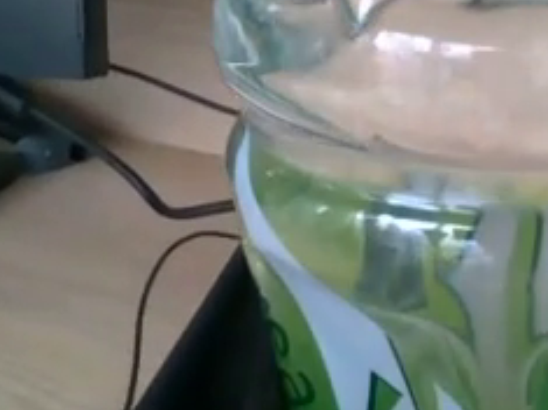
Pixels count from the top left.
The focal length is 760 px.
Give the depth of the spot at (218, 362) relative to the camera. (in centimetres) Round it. 10 centimetres from the camera.
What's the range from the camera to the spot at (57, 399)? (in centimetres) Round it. Approximately 32 centimetres.
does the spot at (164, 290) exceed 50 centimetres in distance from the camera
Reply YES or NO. NO.
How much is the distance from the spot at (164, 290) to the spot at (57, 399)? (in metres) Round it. Best guess: 0.08 metres.
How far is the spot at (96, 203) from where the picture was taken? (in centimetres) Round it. Its depth is about 48 centimetres.
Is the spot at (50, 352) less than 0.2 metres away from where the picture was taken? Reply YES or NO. NO.
